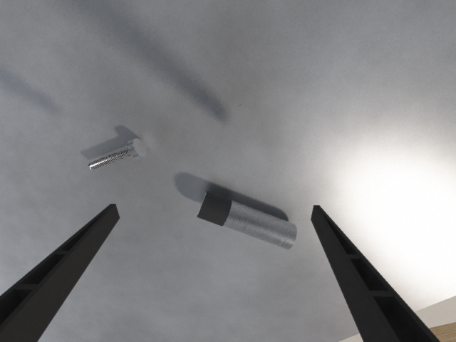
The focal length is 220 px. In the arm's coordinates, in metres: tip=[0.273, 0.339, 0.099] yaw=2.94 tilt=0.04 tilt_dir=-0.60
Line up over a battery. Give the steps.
Battery: at (247, 221)
Spot straight below the gripper: (222, 169)
Gap right in the image: about 0.017 m
Gap up in the image: about -0.028 m
Image right, in the arm's axes = (cos(yaw), sin(yaw)) = (cos(2.94), sin(2.94)) = (-0.980, 0.200)
Image up, in the arm's axes = (-sin(yaw), cos(yaw)) = (-0.200, -0.980)
Move = gap right * image right + gap up * image up = 0.017 * (-0.980, 0.200) + (-0.028) * (-0.200, -0.980) = (-0.011, 0.031) m
Target = tip + move = (0.273, 0.339) + (-0.011, 0.031) = (0.262, 0.370) m
Length of the move = sqrt((-0.011)^2 + 0.031^2) = 0.033 m
Lined up before the move (within 0.02 m)? 0.033 >= 0.02, so no
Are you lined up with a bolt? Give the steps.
Bolt: at (133, 149)
Spot straight below the gripper: (222, 169)
Gap right in the image: about -0.049 m
Gap up in the image: about 0.017 m
Image right, in the arm's axes = (cos(yaw), sin(yaw)) = (cos(2.94), sin(2.94)) = (-0.980, 0.200)
Image up, in the arm's axes = (-sin(yaw), cos(yaw)) = (-0.200, -0.980)
Move = gap right * image right + gap up * image up = -0.049 * (-0.980, 0.200) + 0.017 * (-0.200, -0.980) = (0.045, -0.026) m
Target = tip + move = (0.273, 0.339) + (0.045, -0.026) = (0.318, 0.313) m
Length of the move = sqrt(0.045^2 + (-0.026)^2) = 0.052 m
Lined up (within 0.02 m)? 0.052 >= 0.02, so no
